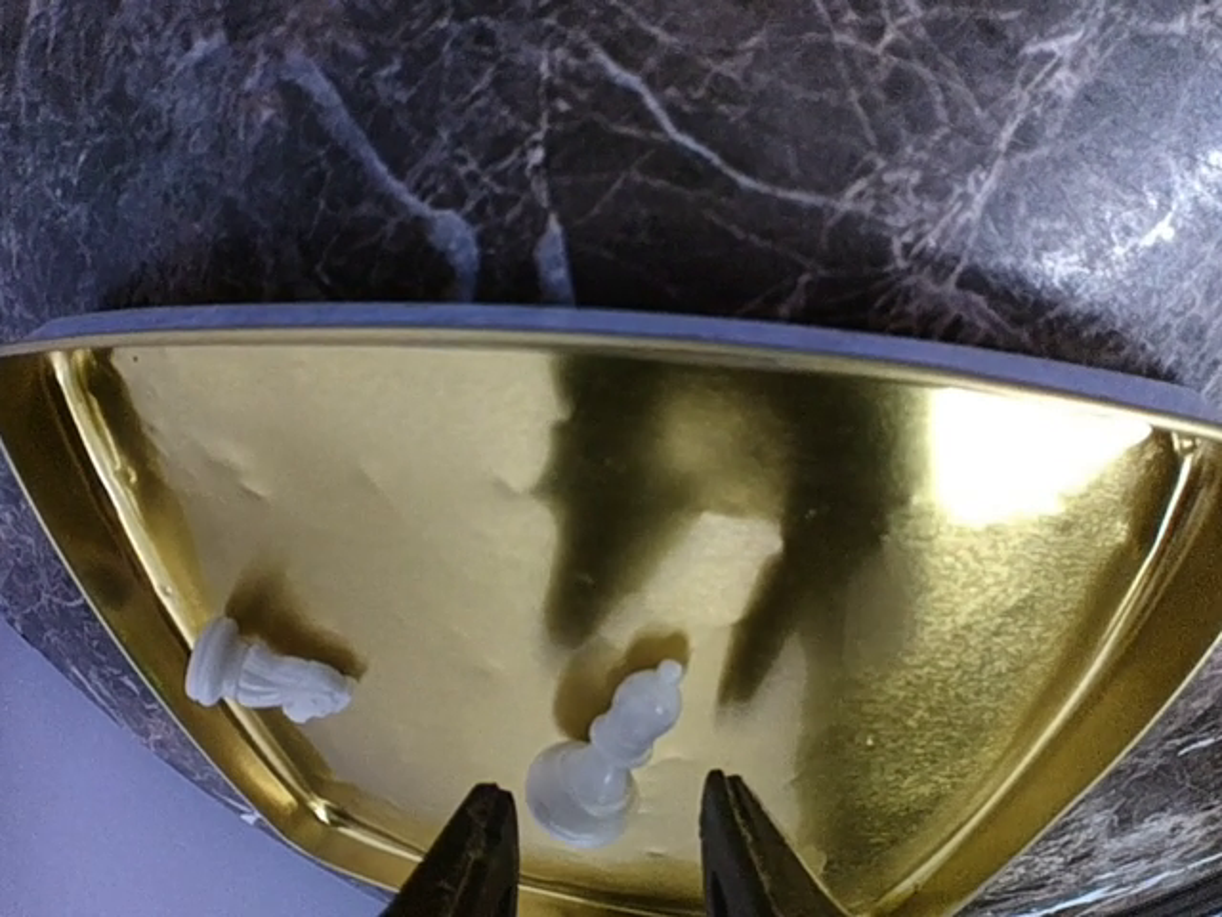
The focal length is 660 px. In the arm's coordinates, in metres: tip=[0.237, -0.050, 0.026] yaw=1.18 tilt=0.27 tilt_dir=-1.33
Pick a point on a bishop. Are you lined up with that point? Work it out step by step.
Bishop: pixel (608, 755)
Going straight down, the gripper lands at: (614, 790)
Offset right in the image ≈ -0.002 m
Offset up in the image ≈ 0.006 m
Image right, in the arm's axes = (cos(yaw), sin(yaw)) = (cos(1.18), sin(1.18)) = (0.381, 0.925)
Image up, in the arm's axes = (-sin(yaw), cos(yaw)) = (-0.925, 0.381)
Move = offset right * image right + offset up * image up = -0.002 * (0.381, 0.925) + 0.006 * (-0.925, 0.381) = (-0.006, 0.000) m
Target = tip + move = (0.237, -0.050) + (-0.006, 0.000) = (0.231, -0.050) m
Length of the move = sqrt((-0.006)^2 + 0.000^2) = 0.006 m
Lined up (within 0.02 m)? 0.006 < 0.02, so yes
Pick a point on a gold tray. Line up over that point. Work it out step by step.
Gold tray: pixel (955, 633)
Going straight down, the gripper lands at: (614, 790)
Offset right in the image ≈ 0.044 m
Offset up in the image ≈ 0.034 m
Image right, in the arm's axes = (cos(yaw), sin(yaw)) = (cos(1.18), sin(1.18)) = (0.381, 0.925)
Image up, in the arm's axes = (-sin(yaw), cos(yaw)) = (-0.925, 0.381)
Move = offset right * image right + offset up * image up = 0.044 * (0.381, 0.925) + 0.034 * (-0.925, 0.381) = (-0.015, 0.054) m
Target = tip + move = (0.237, -0.050) + (-0.015, 0.054) = (0.222, 0.004) m
Length of the move = sqrt((-0.015)^2 + 0.054^2) = 0.056 m
Lined up before moving (within 0.02 m)? 0.056 >= 0.02, so no
